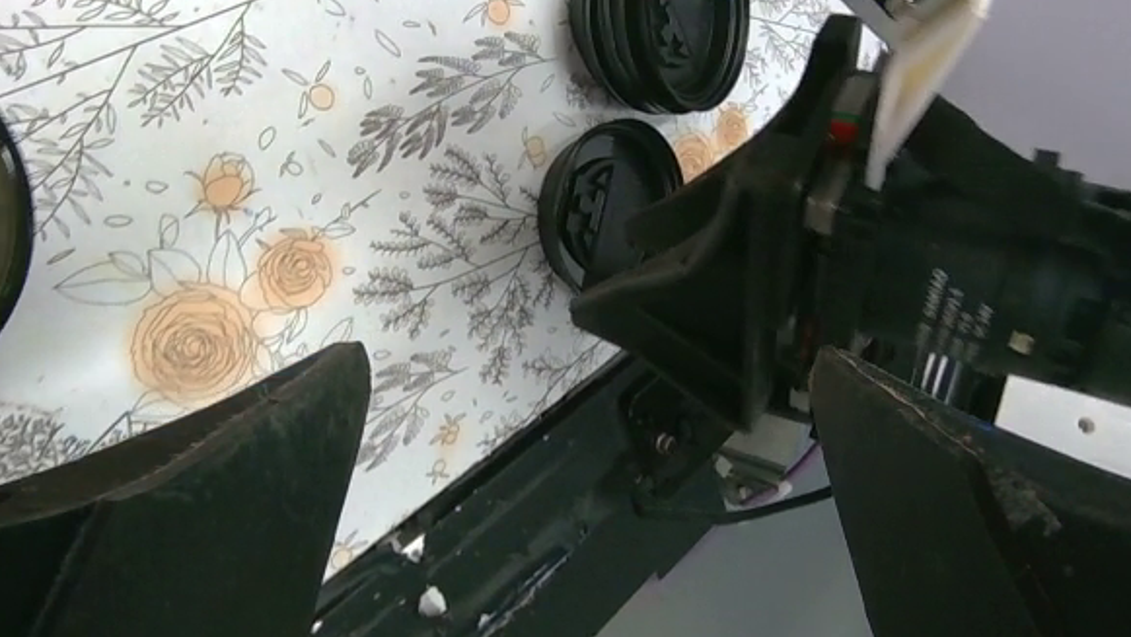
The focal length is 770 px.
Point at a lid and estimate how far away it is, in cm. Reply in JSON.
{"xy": [620, 168], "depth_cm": 37.3}
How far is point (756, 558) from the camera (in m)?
0.493
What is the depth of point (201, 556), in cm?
8.8
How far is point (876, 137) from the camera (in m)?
0.183
